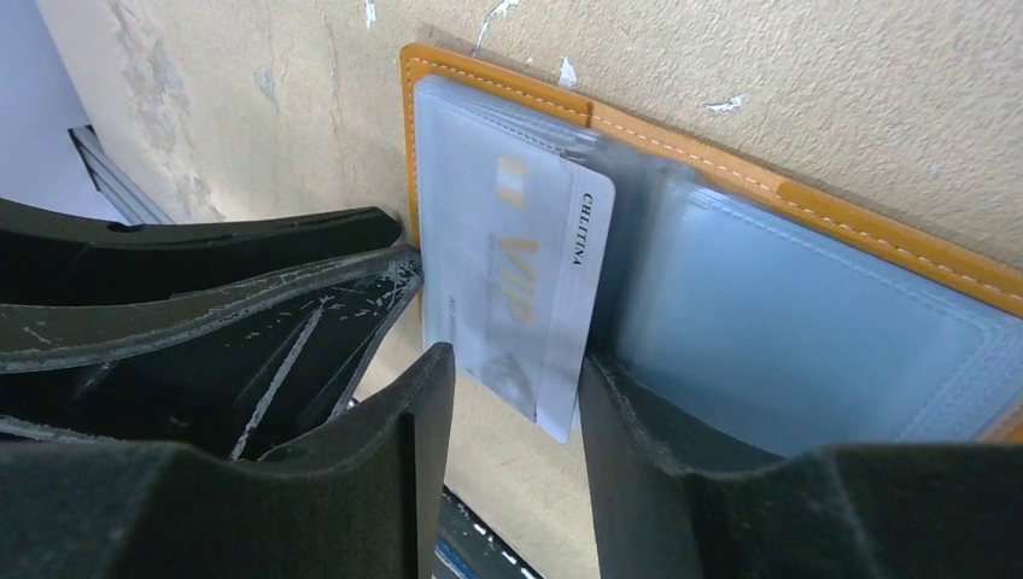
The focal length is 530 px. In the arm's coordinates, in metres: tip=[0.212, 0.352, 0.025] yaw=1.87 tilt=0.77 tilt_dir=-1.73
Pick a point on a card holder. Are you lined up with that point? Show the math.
Card holder: at (950, 308)
Going straight down, the gripper lands at: (518, 349)
Offset right in the picture ≈ 0.085 m
Offset up in the picture ≈ 0.049 m
Picture right, in the arm's axes = (cos(yaw), sin(yaw)) = (cos(1.87), sin(1.87)) = (-0.295, 0.956)
Picture up, in the arm's axes = (-sin(yaw), cos(yaw)) = (-0.956, -0.295)
Move = offset right × picture right + offset up × picture up = 0.085 × (-0.295, 0.956) + 0.049 × (-0.956, -0.295) = (-0.072, 0.067) m
Goal = tip + move = (0.212, 0.352) + (-0.072, 0.067) = (0.140, 0.419) m
Distance to move = √((-0.072)² + 0.067²) = 0.098 m
Lined up (within 0.02 m)? 0.098 ≥ 0.02, so no
